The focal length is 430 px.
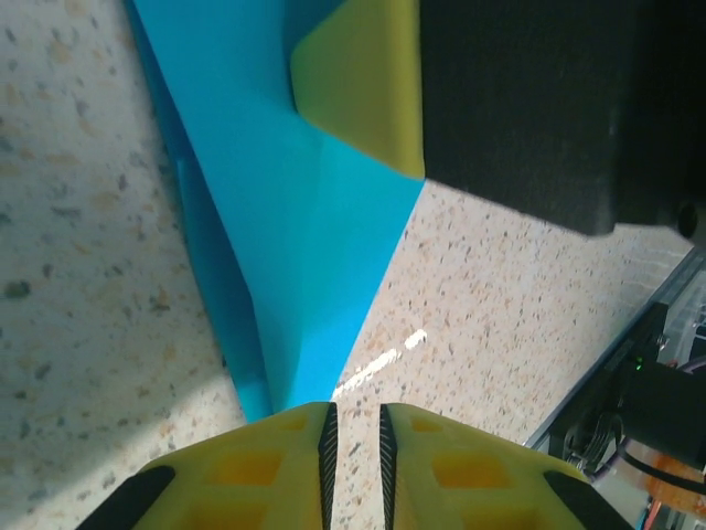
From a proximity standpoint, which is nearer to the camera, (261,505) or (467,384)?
(261,505)

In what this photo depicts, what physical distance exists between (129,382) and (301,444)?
44 millimetres

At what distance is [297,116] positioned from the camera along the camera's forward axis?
0.10m

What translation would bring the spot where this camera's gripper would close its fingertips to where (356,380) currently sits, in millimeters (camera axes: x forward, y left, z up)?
(45, 0, -3)

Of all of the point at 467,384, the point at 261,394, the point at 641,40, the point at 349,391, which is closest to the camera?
the point at 641,40

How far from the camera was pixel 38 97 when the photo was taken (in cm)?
6.8

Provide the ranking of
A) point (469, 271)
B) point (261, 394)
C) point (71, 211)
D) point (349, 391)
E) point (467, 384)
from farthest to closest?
point (467, 384), point (469, 271), point (349, 391), point (261, 394), point (71, 211)

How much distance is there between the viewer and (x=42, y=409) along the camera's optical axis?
8.0 centimetres

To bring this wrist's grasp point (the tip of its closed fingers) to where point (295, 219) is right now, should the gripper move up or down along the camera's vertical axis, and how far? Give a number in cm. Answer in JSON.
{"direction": "up", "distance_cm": 4.5}

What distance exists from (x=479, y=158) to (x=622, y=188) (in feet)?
0.08

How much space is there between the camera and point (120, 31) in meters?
0.07

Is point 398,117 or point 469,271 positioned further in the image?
point 469,271

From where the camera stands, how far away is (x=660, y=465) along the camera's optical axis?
320 millimetres

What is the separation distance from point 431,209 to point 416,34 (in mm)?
78

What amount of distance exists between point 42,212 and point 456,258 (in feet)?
0.41

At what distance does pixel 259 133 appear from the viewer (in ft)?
0.31

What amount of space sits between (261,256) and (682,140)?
0.273ft

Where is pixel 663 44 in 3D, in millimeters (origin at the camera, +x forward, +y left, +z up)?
(58, -42, 30)

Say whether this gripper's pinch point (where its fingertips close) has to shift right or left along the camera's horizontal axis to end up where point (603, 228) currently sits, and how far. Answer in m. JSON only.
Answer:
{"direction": "right", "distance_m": 0.041}

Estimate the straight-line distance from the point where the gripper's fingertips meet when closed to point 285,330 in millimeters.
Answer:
32

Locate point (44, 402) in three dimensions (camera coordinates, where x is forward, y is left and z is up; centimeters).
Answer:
(8.0, 5.8, -2.6)

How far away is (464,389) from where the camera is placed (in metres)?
0.19

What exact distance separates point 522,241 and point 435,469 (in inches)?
5.72

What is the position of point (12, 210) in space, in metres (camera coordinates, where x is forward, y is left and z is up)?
(0.070, 0.056, 0.009)

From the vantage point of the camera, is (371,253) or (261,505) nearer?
(261,505)

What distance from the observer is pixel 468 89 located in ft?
0.22

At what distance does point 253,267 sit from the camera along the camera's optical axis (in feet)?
0.33
